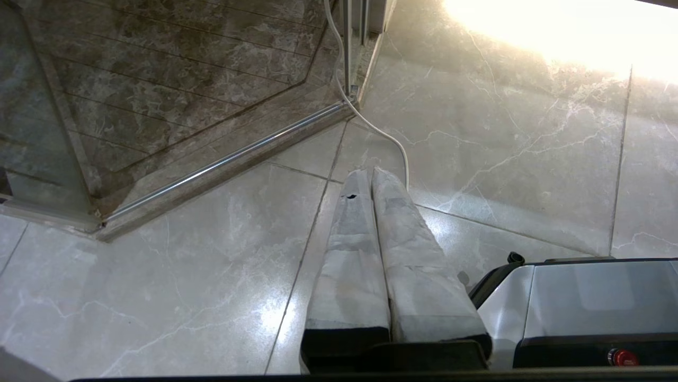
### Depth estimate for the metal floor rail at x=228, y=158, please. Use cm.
Roughly 69.4 centimeters.

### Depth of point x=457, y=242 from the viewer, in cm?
Roughly 67.8 centimeters.

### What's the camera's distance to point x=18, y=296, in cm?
Roughly 67.5 centimeters.

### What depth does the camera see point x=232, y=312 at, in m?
Roughly 0.657 meters.

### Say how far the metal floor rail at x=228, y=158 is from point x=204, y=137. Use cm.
Roughly 8.5 centimeters.

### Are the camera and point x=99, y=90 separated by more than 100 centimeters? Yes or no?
No.

